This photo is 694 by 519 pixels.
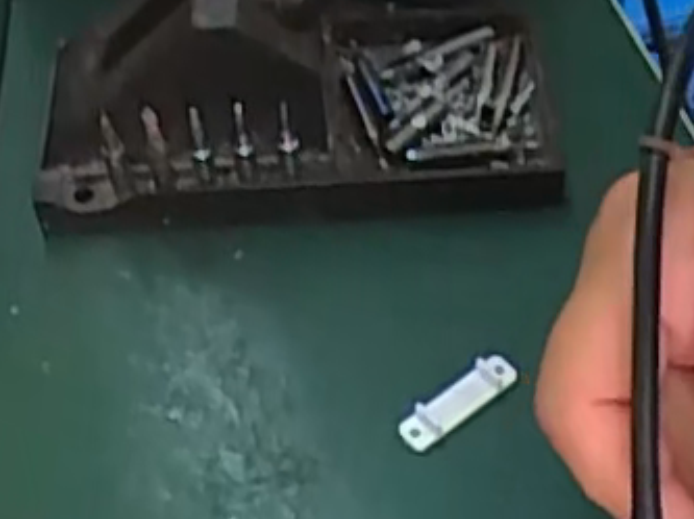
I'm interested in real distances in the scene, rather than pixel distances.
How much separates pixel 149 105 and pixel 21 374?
0.084 meters

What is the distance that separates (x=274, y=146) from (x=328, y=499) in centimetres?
10.8

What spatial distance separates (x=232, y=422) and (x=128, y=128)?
89 millimetres

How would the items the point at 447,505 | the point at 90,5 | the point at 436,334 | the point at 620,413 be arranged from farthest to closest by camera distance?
the point at 90,5 → the point at 436,334 → the point at 447,505 → the point at 620,413

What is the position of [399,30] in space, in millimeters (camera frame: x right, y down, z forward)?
(18, -77, 434)

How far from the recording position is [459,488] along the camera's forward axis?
33.8 cm

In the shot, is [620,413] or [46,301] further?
[46,301]

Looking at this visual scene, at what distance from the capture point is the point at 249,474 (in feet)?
1.132

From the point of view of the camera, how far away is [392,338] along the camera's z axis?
1.219 feet

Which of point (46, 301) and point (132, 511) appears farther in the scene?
point (46, 301)

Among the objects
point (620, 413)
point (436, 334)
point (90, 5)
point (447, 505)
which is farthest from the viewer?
point (90, 5)

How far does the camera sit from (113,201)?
1.274 ft

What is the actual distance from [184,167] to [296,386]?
0.078 metres

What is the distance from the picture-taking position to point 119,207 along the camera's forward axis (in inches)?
15.33

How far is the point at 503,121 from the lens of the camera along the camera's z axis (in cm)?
41.0

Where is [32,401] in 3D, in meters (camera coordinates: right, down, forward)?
(-0.087, 0.039, 0.360)

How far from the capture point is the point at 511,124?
41.0 cm

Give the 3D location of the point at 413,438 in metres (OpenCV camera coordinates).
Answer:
(0.018, 0.048, 0.347)

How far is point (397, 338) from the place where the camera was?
371mm

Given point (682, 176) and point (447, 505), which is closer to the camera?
point (682, 176)

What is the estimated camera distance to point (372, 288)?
38.5 cm

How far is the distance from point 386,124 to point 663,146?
0.627 ft

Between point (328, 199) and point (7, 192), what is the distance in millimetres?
102
